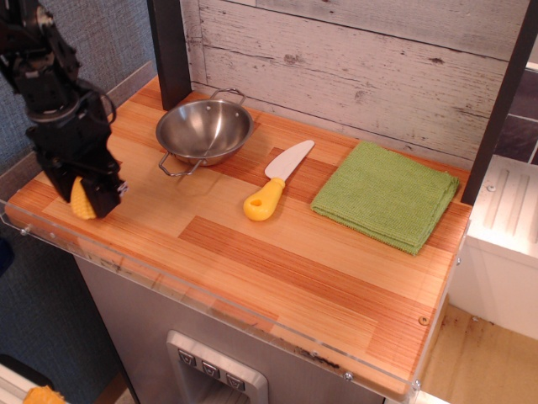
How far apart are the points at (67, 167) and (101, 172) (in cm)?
4.4
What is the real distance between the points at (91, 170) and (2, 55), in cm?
10.5
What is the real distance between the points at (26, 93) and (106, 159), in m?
0.075
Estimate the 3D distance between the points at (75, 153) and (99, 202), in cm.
4.5
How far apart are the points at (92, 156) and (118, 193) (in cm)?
3.5
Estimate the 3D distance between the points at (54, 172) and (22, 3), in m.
0.169
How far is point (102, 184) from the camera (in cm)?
41.9
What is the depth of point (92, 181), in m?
0.413
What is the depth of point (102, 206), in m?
0.433
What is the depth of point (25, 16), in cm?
30.9
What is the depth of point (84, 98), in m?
0.395
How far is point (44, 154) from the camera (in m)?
0.437
